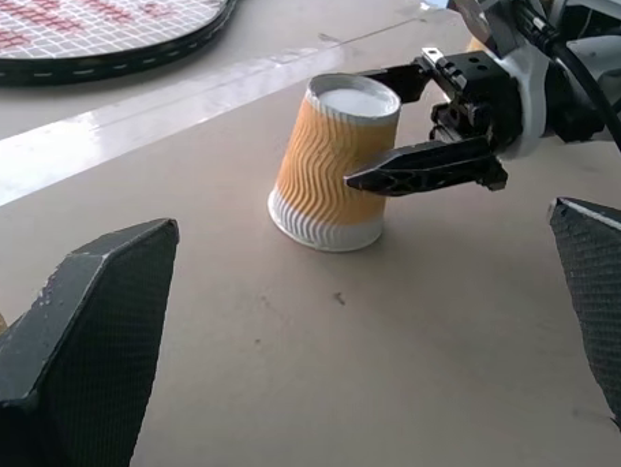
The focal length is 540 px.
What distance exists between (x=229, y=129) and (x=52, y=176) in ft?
0.424

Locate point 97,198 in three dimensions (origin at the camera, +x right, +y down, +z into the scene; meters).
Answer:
(-0.120, -0.020, 0.303)

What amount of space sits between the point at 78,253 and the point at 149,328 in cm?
1.7

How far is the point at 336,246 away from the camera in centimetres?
30.7

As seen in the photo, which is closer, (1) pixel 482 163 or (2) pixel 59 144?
(1) pixel 482 163

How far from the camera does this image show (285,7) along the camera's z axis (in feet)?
2.014

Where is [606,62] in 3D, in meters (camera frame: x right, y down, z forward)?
(0.168, -0.097, 0.297)

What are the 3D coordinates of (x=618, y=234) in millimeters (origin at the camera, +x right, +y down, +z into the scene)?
(45, 0, 78)

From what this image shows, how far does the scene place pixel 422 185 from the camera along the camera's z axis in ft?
0.946

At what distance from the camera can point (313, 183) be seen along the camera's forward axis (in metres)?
0.296

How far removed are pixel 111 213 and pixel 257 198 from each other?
3.34 inches

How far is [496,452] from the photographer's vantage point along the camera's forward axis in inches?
8.81

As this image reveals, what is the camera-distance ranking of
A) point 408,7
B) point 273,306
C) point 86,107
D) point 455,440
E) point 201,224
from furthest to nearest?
point 408,7, point 86,107, point 201,224, point 273,306, point 455,440

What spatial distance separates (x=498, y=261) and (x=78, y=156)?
265 mm

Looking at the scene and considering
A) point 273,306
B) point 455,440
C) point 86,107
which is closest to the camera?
point 455,440

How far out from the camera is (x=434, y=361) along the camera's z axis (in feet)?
0.840

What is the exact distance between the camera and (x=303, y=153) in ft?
0.960

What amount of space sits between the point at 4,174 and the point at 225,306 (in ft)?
0.518

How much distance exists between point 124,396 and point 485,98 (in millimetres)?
255

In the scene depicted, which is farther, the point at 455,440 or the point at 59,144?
the point at 59,144

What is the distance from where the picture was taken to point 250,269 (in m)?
0.281

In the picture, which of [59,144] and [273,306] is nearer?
[273,306]

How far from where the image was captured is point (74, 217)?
0.287 meters
